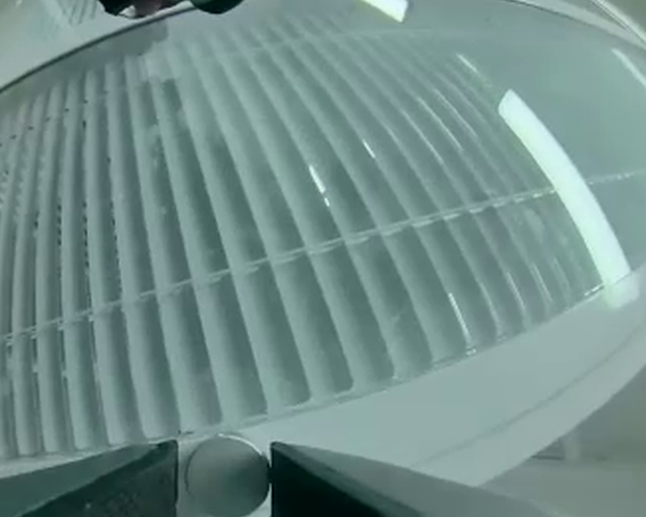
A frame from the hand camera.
How far off is the blinds located at (242, 256) from whoever took this picture, in centimeters? Answer: 16.6
How far off is point (266, 195) from whoever took this picture, in centimeters? Answer: 18.7
What is the distance between the camera and point (256, 385), in centimeters? Answer: 13.5
camera to point (127, 488) distance pls
Give it in centimeters. Answer: 5.4
Give the 3D distance separating the blinds located at (242, 256) and point (159, 385). Give it in centimeters. Answer: 8.5
Work out how far point (432, 139) is from the camera's viewpoint. Give it in centimeters. Answer: 22.8
How far away does point (147, 416) sit from the point where this was shot, in centimeters? Answer: 11.9
